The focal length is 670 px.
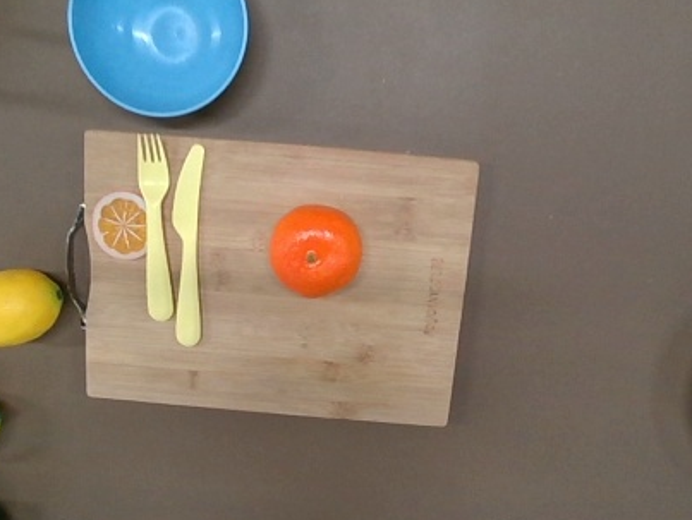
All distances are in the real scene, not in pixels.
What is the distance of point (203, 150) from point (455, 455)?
0.356 meters

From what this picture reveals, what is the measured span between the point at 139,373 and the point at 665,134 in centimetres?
49.8

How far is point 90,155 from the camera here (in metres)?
0.556

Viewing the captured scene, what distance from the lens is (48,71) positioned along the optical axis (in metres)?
0.556

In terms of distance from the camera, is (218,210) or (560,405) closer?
(218,210)

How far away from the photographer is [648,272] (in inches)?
22.95

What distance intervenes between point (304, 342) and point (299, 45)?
0.251m

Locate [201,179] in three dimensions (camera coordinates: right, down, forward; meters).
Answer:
(-0.121, -0.067, 0.559)

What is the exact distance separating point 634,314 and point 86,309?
0.485 metres

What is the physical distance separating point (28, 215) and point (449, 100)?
37.4 centimetres

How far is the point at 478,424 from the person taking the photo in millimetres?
608

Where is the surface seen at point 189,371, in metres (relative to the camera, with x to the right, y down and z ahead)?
(-0.140, 0.100, 0.590)

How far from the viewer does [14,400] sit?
60.6 cm

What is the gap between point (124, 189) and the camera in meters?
0.560

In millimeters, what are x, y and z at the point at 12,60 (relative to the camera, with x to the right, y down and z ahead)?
(-277, -165, 554)

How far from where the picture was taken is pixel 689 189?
570 mm

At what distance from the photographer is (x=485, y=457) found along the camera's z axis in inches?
24.13

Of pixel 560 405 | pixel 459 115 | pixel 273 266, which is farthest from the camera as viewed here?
pixel 560 405

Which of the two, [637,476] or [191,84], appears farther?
[637,476]

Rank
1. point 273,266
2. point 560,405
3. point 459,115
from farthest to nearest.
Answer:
point 560,405 → point 459,115 → point 273,266

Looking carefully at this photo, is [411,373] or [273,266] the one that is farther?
[411,373]

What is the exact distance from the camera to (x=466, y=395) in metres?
0.603

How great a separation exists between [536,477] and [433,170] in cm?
30.4
